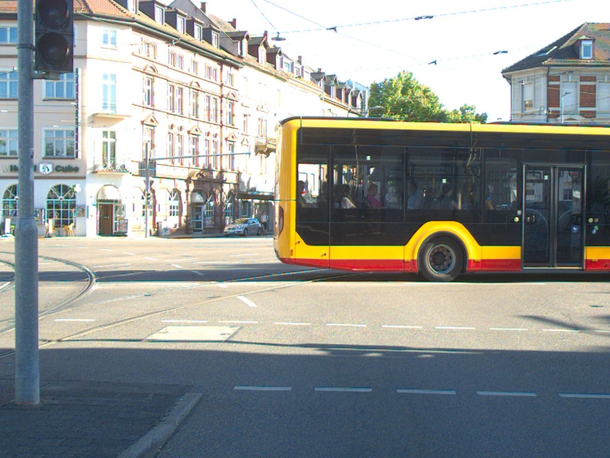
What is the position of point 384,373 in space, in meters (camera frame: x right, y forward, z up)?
(0.73, 7.66, -1.27)

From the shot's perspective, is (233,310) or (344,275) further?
(344,275)

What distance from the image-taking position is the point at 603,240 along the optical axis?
1739 cm

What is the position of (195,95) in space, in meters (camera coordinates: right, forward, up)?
(-9.03, 69.89, 10.51)

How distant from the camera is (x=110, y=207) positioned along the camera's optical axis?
61.6 meters

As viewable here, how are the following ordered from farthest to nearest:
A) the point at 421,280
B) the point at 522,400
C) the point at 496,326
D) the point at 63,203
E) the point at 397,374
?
1. the point at 63,203
2. the point at 421,280
3. the point at 496,326
4. the point at 397,374
5. the point at 522,400

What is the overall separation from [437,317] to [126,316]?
416 centimetres

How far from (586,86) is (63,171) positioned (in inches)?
1434

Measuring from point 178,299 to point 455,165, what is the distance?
8.30 m

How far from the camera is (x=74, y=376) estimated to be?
7.38 meters

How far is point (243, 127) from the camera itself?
3084 inches

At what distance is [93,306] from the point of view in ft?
41.8

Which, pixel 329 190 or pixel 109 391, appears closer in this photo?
pixel 109 391

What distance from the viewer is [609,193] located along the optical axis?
684 inches

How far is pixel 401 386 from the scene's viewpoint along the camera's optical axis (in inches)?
284

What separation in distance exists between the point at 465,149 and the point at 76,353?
34.3 feet

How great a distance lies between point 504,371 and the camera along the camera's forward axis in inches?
307

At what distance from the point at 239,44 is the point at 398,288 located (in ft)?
211

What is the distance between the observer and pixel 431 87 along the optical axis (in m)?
70.7

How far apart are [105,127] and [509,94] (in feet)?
93.5

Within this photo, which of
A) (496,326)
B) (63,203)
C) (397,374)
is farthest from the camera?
(63,203)

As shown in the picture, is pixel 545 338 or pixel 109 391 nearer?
pixel 109 391

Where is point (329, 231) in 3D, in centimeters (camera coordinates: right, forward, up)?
(50, 1686, -6)
